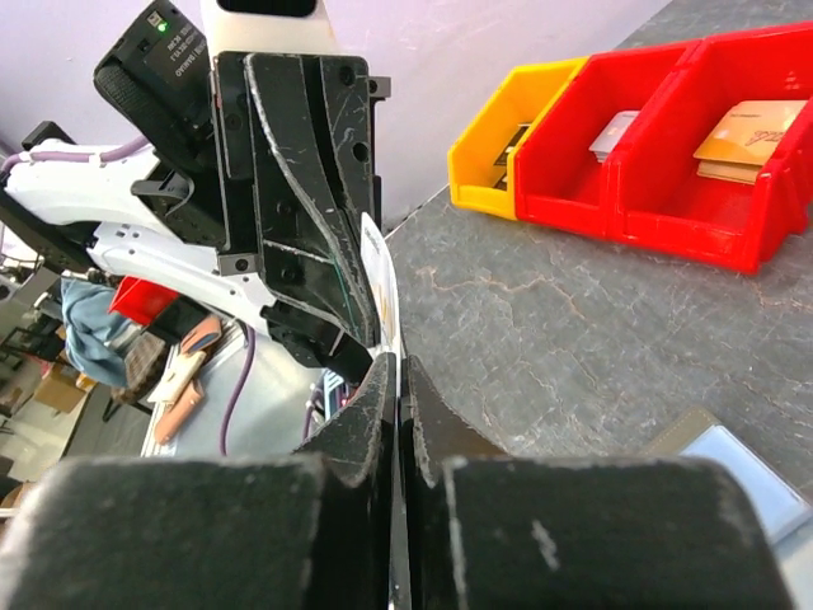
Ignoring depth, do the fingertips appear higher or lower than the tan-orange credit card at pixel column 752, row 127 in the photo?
The fingertips are lower in the photo.

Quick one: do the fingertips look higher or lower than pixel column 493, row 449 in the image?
In the image, the fingertips appear higher than pixel column 493, row 449.

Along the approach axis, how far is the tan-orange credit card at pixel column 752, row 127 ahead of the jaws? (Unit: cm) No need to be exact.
Looks like 28 cm.

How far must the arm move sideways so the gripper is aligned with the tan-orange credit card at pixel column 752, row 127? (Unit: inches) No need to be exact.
About 11 in right.

